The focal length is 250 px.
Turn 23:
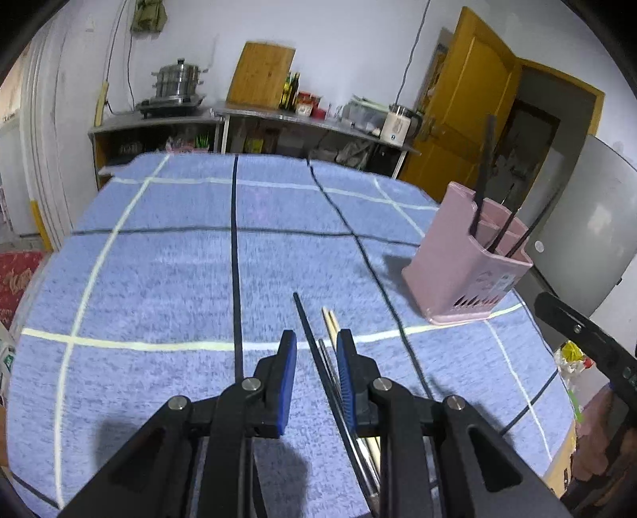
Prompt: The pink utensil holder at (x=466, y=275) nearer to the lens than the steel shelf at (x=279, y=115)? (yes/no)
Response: yes

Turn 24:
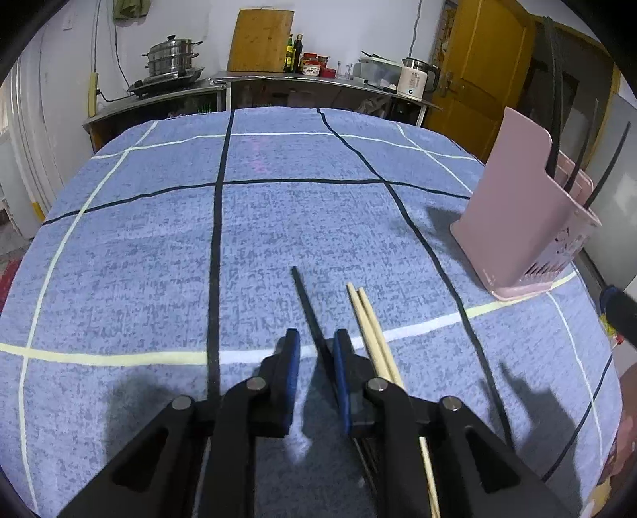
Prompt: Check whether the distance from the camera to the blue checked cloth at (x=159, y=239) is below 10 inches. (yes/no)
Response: yes

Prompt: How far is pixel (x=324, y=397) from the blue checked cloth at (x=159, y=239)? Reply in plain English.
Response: I get 6.0 inches.

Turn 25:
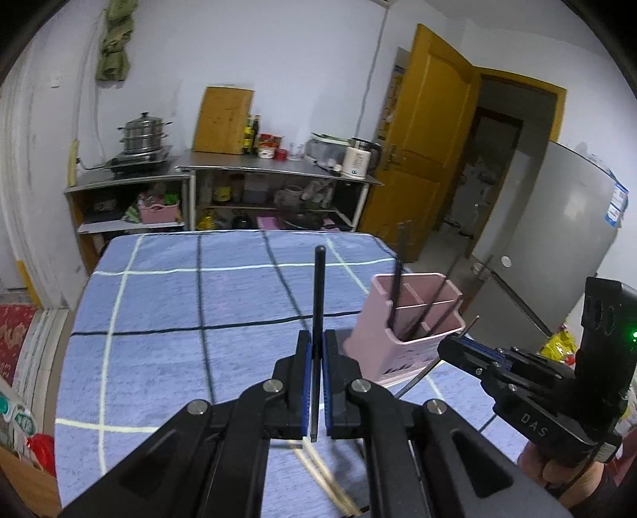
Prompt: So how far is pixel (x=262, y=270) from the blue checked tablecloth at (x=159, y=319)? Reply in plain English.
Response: Somewhere around 9.0 inches.

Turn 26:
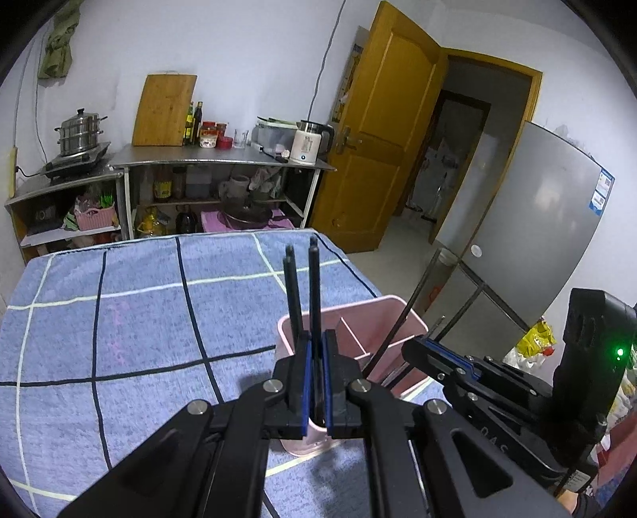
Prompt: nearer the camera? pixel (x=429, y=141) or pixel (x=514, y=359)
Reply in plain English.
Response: Pixel (x=514, y=359) is the nearer one.

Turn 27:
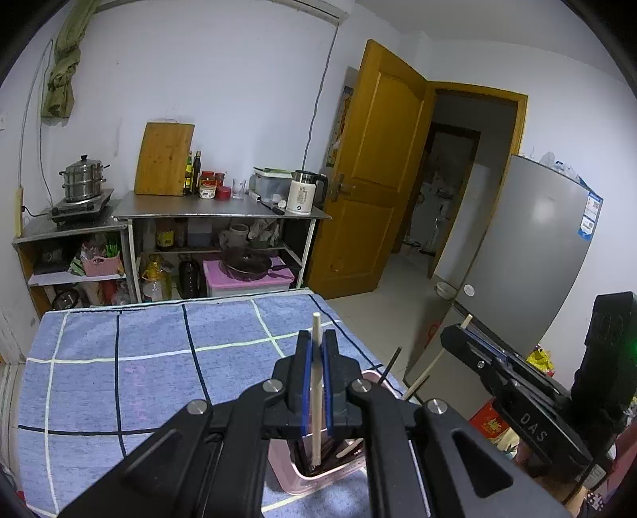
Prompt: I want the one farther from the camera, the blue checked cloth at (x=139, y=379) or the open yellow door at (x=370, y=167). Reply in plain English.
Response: That would be the open yellow door.

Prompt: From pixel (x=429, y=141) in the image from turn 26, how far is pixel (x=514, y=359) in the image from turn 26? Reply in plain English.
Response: Estimated: 120.8 inches.

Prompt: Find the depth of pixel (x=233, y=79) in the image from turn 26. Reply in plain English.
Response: Roughly 41.1 inches from the viewpoint.

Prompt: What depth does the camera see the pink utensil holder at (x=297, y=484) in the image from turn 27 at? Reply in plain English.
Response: It's roughly 8.1 inches from the lens.

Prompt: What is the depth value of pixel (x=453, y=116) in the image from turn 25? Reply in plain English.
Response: I'd estimate 53.3 inches.

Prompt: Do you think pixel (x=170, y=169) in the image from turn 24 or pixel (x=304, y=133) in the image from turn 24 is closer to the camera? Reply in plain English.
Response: Closer: pixel (x=170, y=169) in the image from turn 24

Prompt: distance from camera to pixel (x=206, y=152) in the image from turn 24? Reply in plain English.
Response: It's 9.7 inches away.

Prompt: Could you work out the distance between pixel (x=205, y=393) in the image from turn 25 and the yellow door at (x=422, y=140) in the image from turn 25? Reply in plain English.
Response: That's roughly 71.7 inches.

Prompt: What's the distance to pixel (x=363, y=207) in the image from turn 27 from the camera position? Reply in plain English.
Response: I'd estimate 64.7 inches.

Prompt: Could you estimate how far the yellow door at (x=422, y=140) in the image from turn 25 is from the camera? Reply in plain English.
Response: The camera is 55.7 inches from the yellow door at (x=422, y=140) in the image from turn 25.

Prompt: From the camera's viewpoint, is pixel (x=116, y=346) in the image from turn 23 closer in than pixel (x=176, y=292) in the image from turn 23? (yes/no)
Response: yes

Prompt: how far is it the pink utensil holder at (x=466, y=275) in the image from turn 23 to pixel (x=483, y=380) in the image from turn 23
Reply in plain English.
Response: Just about 4.9 inches.

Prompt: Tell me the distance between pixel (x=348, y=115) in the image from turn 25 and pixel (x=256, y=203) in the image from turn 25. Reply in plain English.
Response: Somewhere around 36.5 inches.

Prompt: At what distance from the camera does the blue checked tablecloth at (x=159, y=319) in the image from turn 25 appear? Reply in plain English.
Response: 13.0 inches or so.

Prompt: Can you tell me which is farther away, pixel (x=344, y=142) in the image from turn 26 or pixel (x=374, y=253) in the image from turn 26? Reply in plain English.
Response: Farther: pixel (x=374, y=253) in the image from turn 26

